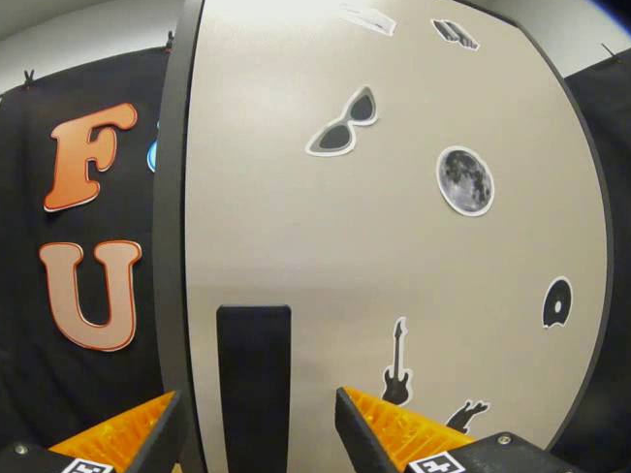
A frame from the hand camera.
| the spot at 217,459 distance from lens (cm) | 13.3 |
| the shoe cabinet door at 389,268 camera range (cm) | 16.4 |
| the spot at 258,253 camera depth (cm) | 15.2 |
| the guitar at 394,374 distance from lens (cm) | 15.9 |
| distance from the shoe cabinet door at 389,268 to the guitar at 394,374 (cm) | 6.8 |
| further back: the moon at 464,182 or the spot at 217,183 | moon at 464,182 |
